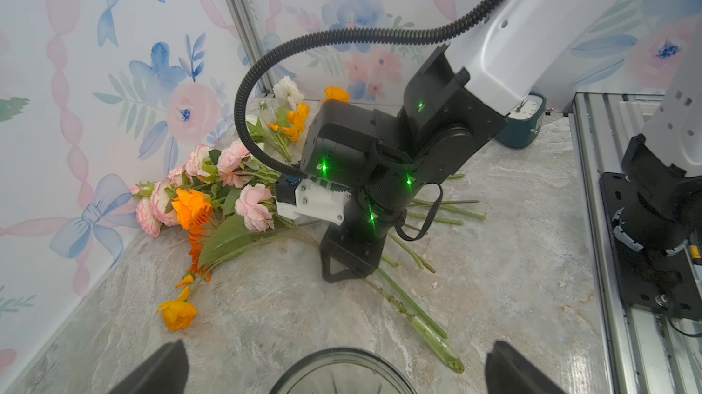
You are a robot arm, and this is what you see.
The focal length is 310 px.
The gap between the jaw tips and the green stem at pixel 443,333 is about 331 millimetres.
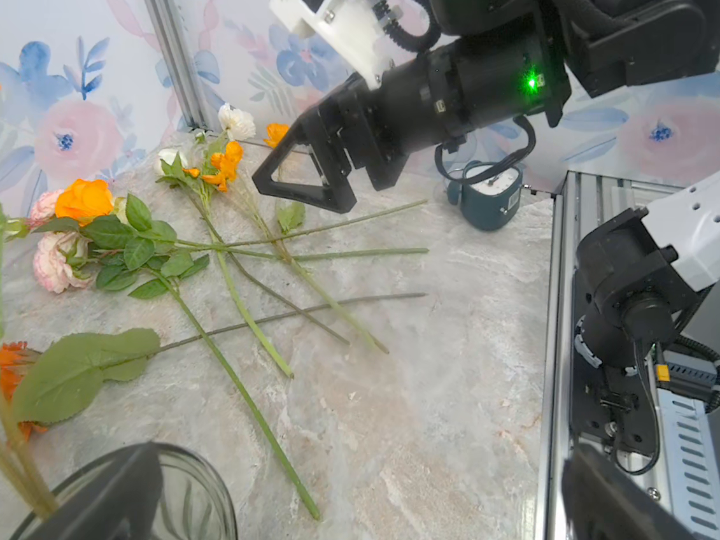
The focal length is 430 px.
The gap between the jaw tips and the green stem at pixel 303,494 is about 327 millimetres.
